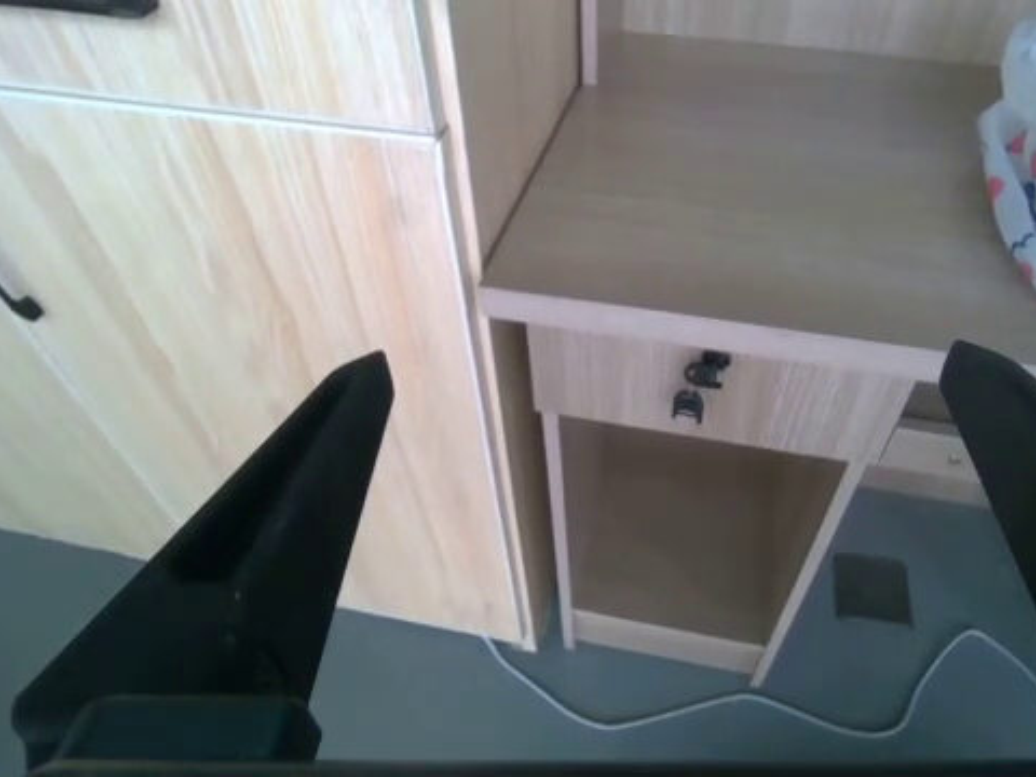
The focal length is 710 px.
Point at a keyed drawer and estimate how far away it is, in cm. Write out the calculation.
Position in the image: (797, 409)
Endpoints: (534, 370), (893, 421)
Span in the image = sqrt((893 - 534)^2 + (421 - 370)^2) = 363 px
Real span: about 27.7 cm
Distance from the camera = focal length * real span / span in the image = 710 * 27.7 / 363 = 54.2 cm
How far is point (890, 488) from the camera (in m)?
1.133
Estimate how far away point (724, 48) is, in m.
0.729
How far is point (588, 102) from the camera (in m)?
0.652
